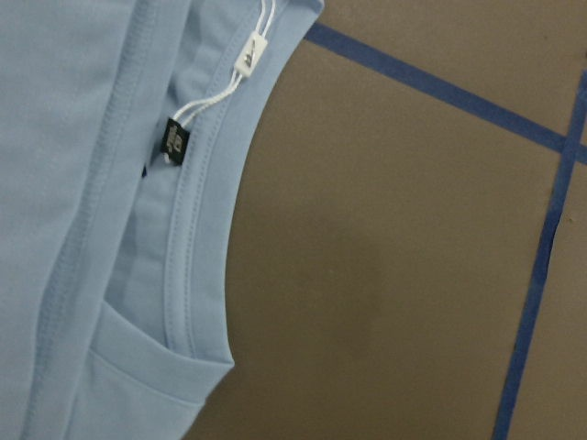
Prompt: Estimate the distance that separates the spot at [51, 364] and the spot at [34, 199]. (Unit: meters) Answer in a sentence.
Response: I'd say 0.063 m.

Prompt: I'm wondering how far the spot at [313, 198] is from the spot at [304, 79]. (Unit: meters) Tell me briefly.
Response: Estimated: 0.054 m.

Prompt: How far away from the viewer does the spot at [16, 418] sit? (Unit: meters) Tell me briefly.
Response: Looks like 0.157 m.

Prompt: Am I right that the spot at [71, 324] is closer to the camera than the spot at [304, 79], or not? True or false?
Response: True

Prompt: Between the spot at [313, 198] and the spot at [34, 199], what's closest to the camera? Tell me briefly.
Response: Closer: the spot at [34, 199]

